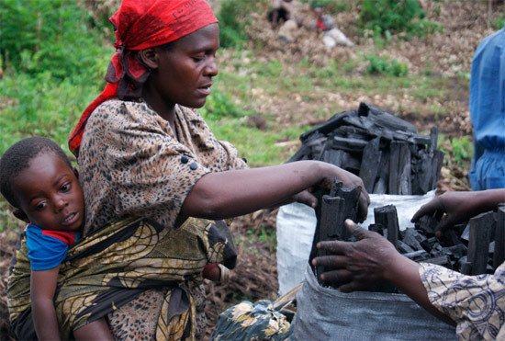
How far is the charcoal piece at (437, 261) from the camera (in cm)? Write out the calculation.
Opposite edges: (422, 261), (451, 268)
True size ≈ 9.9 cm
Size in the image = sqrt((451 - 422)^2 + (268 - 261)^2) = 30 px
Focal length ≈ 690 px
Depth = focal length * true size / size in the image = 690 * 9.9 / 30 = 227.7 cm
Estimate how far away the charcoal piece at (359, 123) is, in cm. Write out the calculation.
Opposite edges: (344, 117), (377, 133)
True size ≈ 22.5 cm
Size in the image = sqrt((377 - 344)^2 + (133 - 117)^2) = 37 px
Depth = focal length * true size / size in the image = 690 * 22.5 / 37 = 419.6 cm
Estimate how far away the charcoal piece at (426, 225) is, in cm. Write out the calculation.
Opposite edges: (416, 221), (435, 233)
True size ≈ 8.9 cm
Size in the image = sqrt((435 - 416)^2 + (233 - 221)^2) = 22 px
Depth = focal length * true size / size in the image = 690 * 8.9 / 22 = 279.1 cm
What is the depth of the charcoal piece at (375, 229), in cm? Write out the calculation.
Opposite edges: (368, 227), (383, 233)
True size ≈ 5.9 cm
Size in the image = sqrt((383 - 368)^2 + (233 - 227)^2) = 16 px
Depth = focal length * true size / size in the image = 690 * 5.9 / 16 = 254.4 cm
